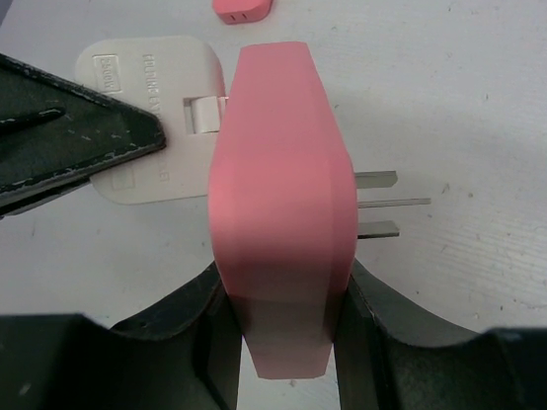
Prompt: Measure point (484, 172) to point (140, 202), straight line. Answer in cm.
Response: Approx. 19.9 cm.

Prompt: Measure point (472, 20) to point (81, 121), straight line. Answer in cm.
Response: Approx. 25.6 cm.

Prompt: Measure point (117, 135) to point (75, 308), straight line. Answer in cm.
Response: Approx. 27.3 cm.

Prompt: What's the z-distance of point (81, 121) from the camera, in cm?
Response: Approx. 14.1 cm.

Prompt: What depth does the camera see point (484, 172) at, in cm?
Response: Approx. 23.2 cm.

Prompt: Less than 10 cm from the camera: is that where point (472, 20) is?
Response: Nope.

